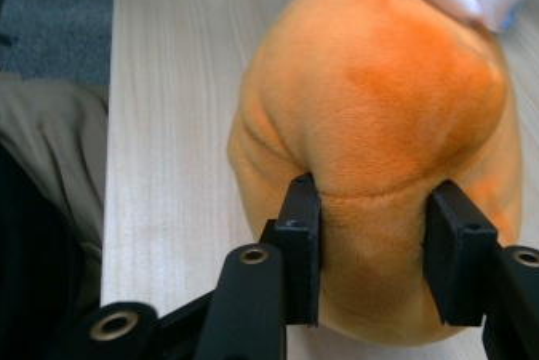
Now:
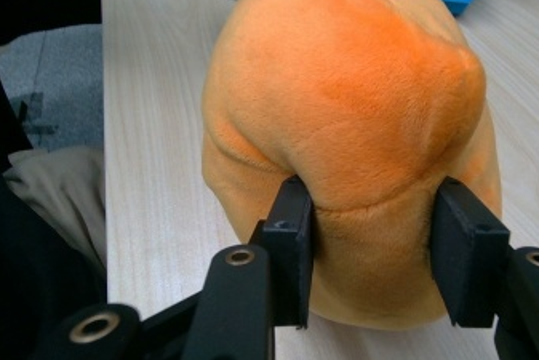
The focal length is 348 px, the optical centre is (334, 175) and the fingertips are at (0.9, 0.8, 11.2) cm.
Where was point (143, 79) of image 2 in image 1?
[159, 28]
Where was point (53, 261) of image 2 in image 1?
[23, 210]
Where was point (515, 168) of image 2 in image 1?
[527, 209]
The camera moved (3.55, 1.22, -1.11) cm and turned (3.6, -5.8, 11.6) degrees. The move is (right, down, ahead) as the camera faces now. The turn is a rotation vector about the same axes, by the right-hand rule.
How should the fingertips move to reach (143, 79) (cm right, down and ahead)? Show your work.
Match in image 1: (159, 28)
Lens distortion: small
With the camera's turn undone = (159, 28) rotated by (-3.6, 5.8, -11.6) degrees = (182, 91)
Shift in x = 182 - 143 = 39 px
Pixels from centre = 182 - 334 = -152 px
Depth = (focal length * move right - pixels from centre * move ahead) / shift = (348 * 3.55 - (-152) * (-1.11)) / 39 = (1235.4 - 168.72) / 39 = 1066.68 / 39 = 27.4 cm
Right of the camera ≈ -15.2 cm
Down from the camera ≈ -7.7 cm
From the fingertips = (right, down, depth) - fingertips = (-15.2, -7.7, 27.4) - (0.9, 0.8, 11.2) = (-16.1, -8.5, 16.2) cm
If I closed now, would that point be between the fingertips? no
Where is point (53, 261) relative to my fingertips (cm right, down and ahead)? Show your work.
Match in image 1: (23, 210)
Lens distortion: small
With the camera's turn undone = (23, 210) rotated by (-3.6, 5.8, -11.6) degrees = (92, 283)
Shift in x = 92 - 53 = 39 px
Pixels from centre = 92 - 334 = -242 px
Depth = (focal length * move right - pixels from centre * move ahead) / shift = (348 * 3.55 - (-242) * (-1.11)) / 39 = (1235.4 - 268.62) / 39 = 966.78 / 39 = 24.8 cm
Right of the camera ≈ -20.2 cm
Down from the camera ≈ 6.2 cm
From the fingertips = (right, down, depth) - fingertips = (-20.2, 6.2, 24.8) - (0.9, 0.8, 11.2) = (-21.1, 5.4, 13.6) cm
If I closed now, would that point be between the fingertips? no
